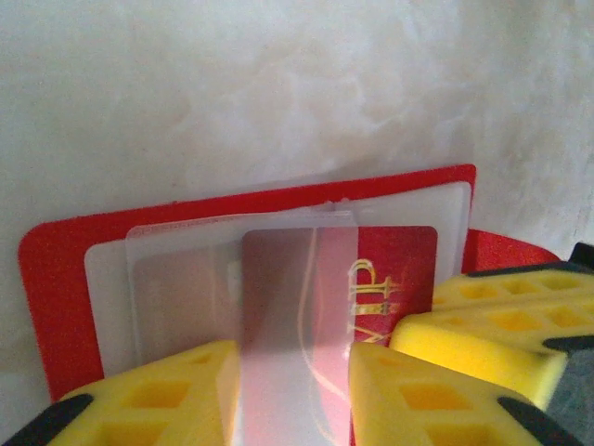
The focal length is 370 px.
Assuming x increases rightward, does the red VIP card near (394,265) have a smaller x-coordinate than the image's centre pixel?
no
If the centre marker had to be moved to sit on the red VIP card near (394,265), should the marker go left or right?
right
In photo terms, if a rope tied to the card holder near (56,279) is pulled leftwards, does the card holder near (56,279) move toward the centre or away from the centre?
away from the centre
